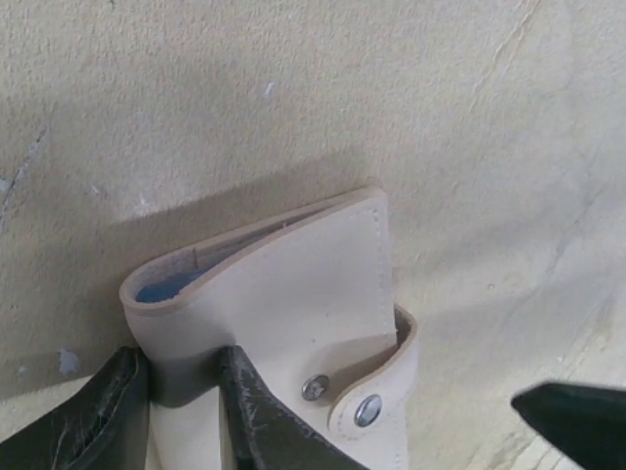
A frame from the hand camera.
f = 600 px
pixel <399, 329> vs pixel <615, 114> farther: pixel <615, 114>
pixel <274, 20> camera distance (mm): 135
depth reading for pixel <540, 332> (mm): 262
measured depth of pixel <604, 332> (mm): 295
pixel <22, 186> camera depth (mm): 115
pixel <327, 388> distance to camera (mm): 165
